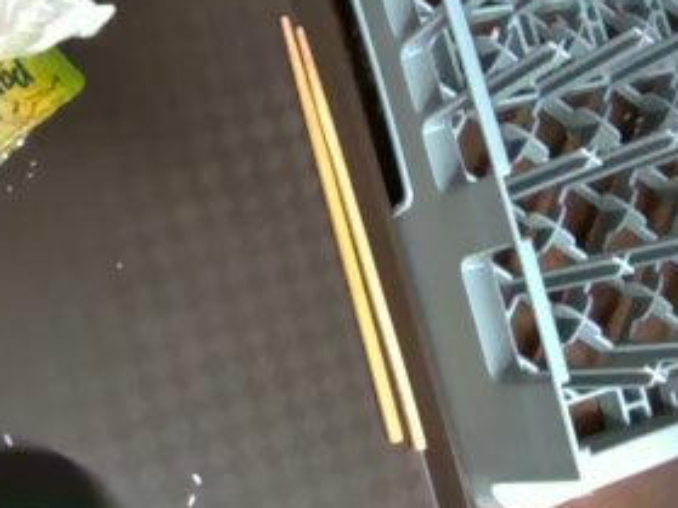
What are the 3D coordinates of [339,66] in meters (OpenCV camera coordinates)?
(-0.002, -0.101, 0.440)

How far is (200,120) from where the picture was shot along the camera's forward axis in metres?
0.413

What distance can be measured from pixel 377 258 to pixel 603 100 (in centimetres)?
17.7

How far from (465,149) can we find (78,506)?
249 mm

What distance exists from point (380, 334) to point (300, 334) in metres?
0.045

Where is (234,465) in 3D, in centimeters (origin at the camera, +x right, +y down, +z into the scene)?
(-5.3, 10.6, 39.0)

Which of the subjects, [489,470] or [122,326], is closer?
[122,326]

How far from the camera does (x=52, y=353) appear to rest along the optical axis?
362mm

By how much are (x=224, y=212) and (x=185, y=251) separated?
3.0 centimetres

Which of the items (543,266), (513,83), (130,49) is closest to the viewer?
(130,49)

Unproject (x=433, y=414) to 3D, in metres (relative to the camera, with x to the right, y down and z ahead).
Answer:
(0.048, 0.086, 0.429)

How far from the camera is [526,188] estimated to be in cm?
43.9

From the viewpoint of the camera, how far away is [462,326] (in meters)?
0.408

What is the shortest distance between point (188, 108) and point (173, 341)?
123 mm

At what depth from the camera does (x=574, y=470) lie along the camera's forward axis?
35.9cm

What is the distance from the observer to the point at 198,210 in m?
0.404

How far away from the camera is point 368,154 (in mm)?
436

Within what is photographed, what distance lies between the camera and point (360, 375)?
42.6cm

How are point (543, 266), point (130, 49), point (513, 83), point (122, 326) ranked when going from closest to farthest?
point (122, 326) → point (130, 49) → point (513, 83) → point (543, 266)

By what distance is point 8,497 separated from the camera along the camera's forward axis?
34.4 cm

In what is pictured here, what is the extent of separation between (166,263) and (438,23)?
17.3 cm

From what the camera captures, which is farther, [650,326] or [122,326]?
[650,326]

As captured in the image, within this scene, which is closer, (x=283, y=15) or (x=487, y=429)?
(x=487, y=429)
